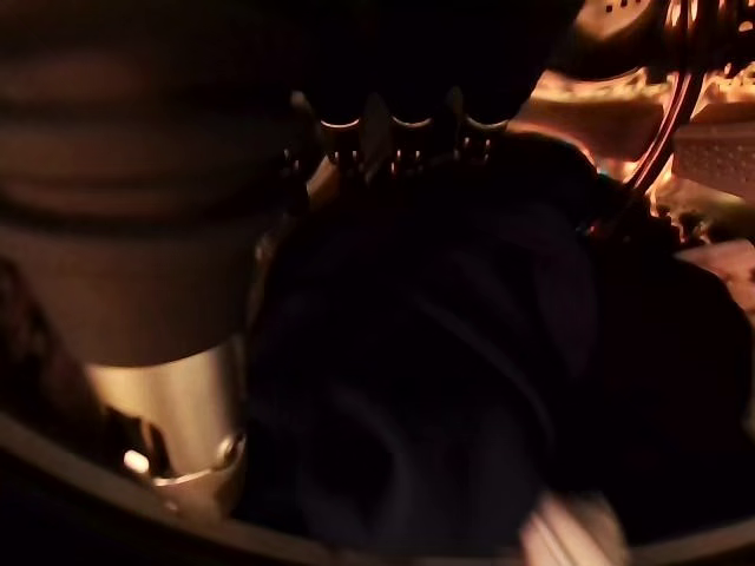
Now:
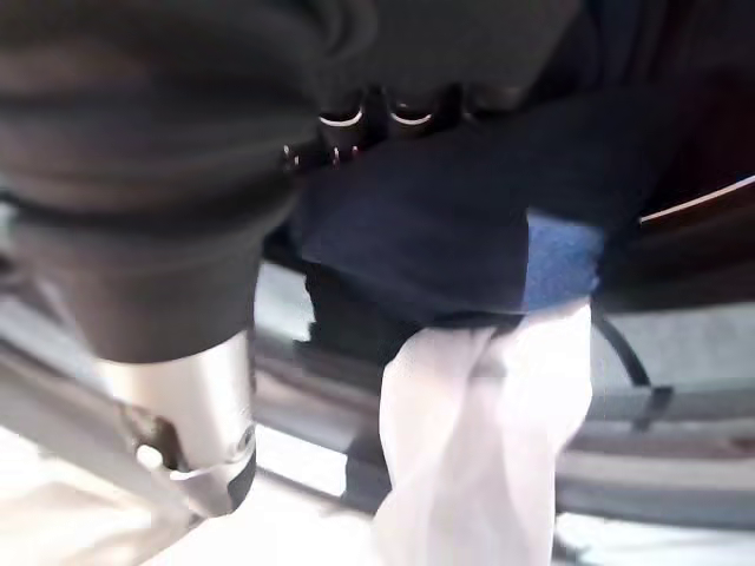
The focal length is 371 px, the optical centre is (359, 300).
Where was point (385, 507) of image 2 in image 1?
out of view
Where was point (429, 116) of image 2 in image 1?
on the gripper
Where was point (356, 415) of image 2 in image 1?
out of view
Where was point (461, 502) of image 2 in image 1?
out of view
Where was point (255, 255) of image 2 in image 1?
on the gripper
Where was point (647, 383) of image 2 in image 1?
out of view
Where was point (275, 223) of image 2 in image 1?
on the gripper
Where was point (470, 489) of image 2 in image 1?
out of view
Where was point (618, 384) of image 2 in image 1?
out of view
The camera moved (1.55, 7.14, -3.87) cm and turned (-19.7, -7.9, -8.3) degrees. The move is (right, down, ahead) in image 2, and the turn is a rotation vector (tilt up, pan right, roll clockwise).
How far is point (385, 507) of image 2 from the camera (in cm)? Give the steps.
Same point in image 1: out of view, so can't triangulate
Depth by eye ≈ 12.2 cm
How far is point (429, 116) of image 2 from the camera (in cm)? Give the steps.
Same point in image 1: it moves with the camera, so can't triangulate
Depth by eye ≈ 9.0 cm
